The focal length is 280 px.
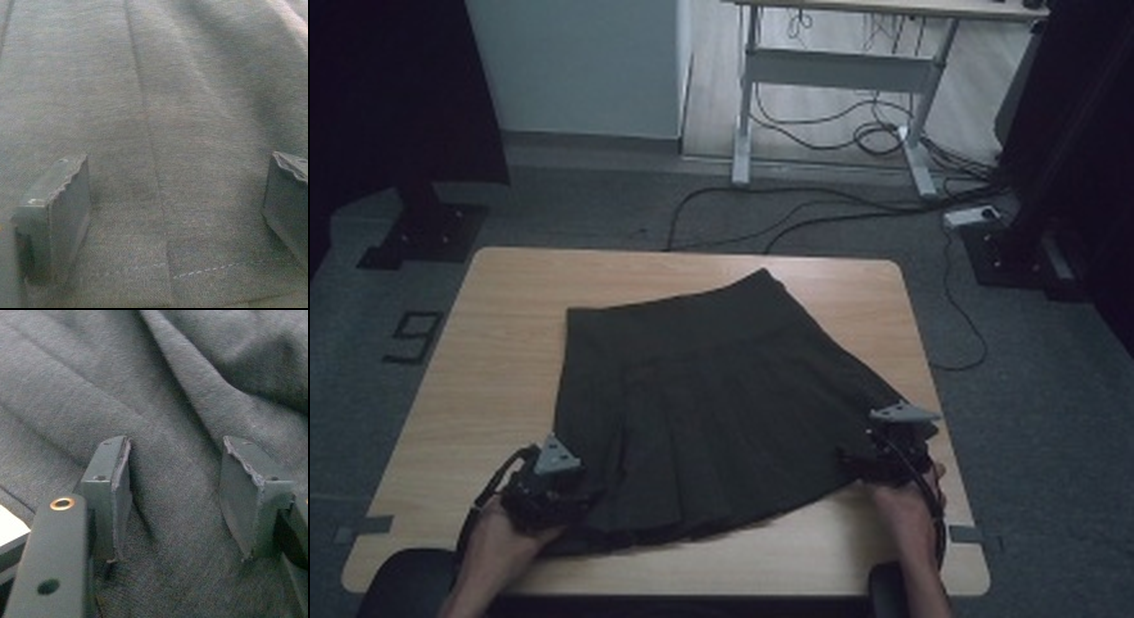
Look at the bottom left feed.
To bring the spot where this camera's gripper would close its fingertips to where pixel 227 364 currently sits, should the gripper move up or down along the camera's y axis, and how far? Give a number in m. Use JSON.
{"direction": "up", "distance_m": 0.054}

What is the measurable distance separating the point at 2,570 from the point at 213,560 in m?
0.068

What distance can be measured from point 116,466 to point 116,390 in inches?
2.83

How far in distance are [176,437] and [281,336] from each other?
0.237ft

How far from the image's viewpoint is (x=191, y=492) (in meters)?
0.110

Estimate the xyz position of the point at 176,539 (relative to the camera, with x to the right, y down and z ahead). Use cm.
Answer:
(0.8, 2.8, 10.3)

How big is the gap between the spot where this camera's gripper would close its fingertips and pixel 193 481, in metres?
0.007

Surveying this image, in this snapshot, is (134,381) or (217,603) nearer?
(217,603)

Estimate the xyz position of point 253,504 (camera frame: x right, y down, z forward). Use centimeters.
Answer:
(2.9, 1.2, 8.1)

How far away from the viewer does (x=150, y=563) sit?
10.3 cm

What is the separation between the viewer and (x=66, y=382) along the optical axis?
0.142 metres

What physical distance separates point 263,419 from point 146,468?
0.200 feet

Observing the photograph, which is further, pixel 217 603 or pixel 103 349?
pixel 103 349

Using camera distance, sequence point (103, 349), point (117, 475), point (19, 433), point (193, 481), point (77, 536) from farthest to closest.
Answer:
point (103, 349) > point (19, 433) > point (193, 481) > point (117, 475) > point (77, 536)

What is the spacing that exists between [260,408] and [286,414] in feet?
0.044

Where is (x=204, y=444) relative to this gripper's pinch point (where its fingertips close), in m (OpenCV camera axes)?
(0.012, -0.011, 0.019)

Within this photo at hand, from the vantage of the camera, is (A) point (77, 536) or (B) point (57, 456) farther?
(B) point (57, 456)

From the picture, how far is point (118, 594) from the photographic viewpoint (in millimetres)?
98

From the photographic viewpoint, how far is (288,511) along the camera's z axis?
0.078m

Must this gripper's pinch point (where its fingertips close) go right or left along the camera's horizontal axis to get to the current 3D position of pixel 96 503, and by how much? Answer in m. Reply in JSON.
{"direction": "left", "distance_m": 0.028}

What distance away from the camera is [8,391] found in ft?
0.468

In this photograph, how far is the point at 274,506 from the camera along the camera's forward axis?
78 millimetres

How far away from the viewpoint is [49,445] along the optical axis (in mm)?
134

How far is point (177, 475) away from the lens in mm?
115

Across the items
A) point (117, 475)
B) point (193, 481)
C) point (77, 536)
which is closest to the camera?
point (77, 536)

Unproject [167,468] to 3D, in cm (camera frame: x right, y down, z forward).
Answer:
(0.6, 0.2, 11.6)

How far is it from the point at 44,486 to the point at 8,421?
46mm
